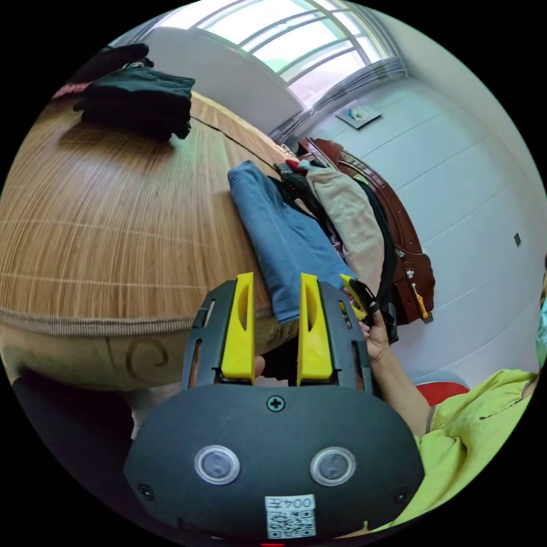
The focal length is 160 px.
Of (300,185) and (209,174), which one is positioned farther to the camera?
(300,185)

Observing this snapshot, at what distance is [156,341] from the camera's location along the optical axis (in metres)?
0.150

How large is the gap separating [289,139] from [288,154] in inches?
37.20

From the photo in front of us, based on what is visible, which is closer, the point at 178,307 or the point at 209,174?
the point at 178,307

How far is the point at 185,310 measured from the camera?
184mm

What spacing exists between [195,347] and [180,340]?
0.451 ft

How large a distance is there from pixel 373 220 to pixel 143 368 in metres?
0.973

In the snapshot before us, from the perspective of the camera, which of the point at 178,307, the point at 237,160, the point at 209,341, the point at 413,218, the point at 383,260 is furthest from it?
the point at 413,218

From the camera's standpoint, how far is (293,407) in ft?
0.147

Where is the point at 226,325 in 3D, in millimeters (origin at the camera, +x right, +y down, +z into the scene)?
(-26, 25, 81)

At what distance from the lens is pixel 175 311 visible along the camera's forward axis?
0.174 metres

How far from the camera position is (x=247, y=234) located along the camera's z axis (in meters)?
0.354

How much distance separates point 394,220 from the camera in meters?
1.387

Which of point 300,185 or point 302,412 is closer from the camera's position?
point 302,412

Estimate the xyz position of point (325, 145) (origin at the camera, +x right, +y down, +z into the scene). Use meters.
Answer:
(0.777, -2.088, 1.924)

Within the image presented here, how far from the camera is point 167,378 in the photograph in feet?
0.563

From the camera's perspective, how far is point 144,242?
17.5 cm

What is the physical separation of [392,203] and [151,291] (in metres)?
2.100

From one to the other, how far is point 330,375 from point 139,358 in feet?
0.670

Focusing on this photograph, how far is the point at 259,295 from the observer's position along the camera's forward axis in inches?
11.17

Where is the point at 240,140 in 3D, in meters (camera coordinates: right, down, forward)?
(-0.207, -0.816, 0.727)

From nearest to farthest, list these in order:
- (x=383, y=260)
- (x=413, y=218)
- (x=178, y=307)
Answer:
(x=178, y=307), (x=383, y=260), (x=413, y=218)

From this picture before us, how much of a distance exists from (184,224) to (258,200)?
0.180 meters
